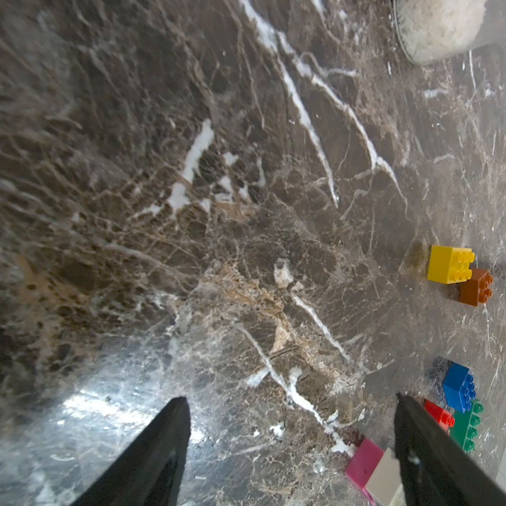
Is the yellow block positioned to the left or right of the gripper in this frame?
The lateral correction needed for the yellow block is to the right.

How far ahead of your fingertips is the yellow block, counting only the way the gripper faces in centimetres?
The gripper's remaining advance to be level with the yellow block is 16.4cm.

